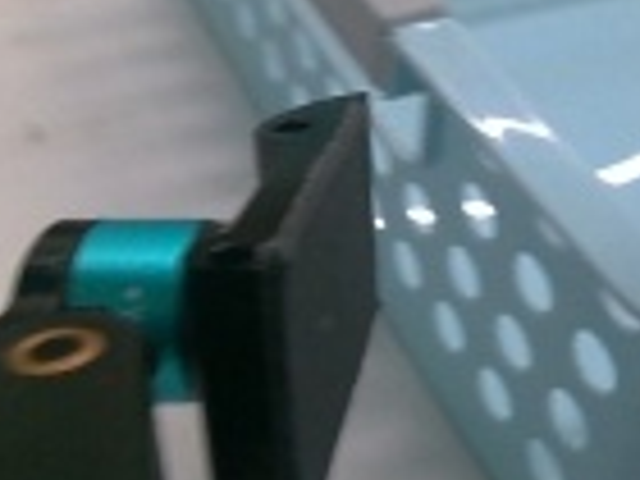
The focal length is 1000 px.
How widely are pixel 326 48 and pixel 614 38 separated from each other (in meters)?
0.121

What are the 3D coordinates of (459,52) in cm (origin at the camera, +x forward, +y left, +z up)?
(13.3, -1.9, 2.6)

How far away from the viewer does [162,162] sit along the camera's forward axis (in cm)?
22.6

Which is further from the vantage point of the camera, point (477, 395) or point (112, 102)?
point (112, 102)

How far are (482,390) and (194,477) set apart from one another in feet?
0.167

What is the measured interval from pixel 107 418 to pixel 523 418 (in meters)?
0.108

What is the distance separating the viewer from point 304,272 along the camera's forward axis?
81 mm

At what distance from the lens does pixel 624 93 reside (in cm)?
26.0

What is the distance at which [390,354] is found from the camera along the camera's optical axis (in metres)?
0.199

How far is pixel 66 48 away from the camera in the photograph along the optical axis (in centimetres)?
24.7

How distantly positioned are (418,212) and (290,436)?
9.1cm

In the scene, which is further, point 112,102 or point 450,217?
point 112,102

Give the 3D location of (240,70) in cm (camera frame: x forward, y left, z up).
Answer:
(24.2, 1.8, 4.0)

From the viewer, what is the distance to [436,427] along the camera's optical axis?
0.189m

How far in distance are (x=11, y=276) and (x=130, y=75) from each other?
2.43 inches

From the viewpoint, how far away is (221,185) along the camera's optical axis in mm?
224

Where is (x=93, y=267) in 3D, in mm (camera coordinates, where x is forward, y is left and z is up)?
(84, 17, -2)

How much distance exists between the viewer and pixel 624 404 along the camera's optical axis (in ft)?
0.398

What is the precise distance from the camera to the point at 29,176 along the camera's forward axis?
220 millimetres

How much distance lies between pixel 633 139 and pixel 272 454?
0.193 m
